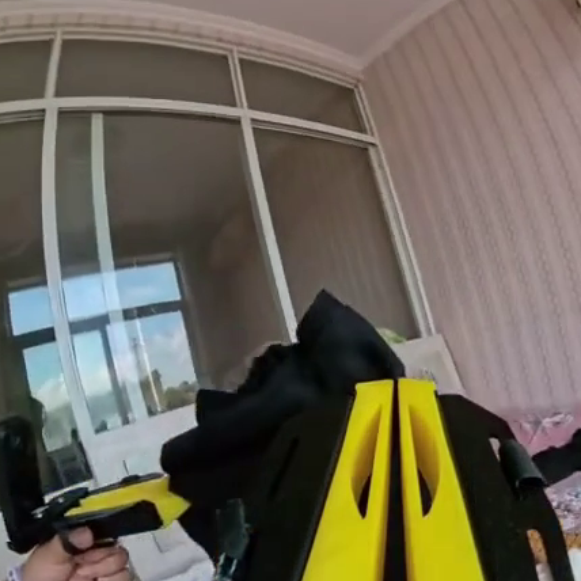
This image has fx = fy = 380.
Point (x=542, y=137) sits 1.5 m from the camera.
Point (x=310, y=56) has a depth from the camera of 2.2 m.
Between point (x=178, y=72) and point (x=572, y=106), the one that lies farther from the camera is point (x=178, y=72).
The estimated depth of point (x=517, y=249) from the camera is 1.7 m.
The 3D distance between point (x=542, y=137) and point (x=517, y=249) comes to 0.6 m.
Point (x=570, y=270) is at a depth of 1.5 m.
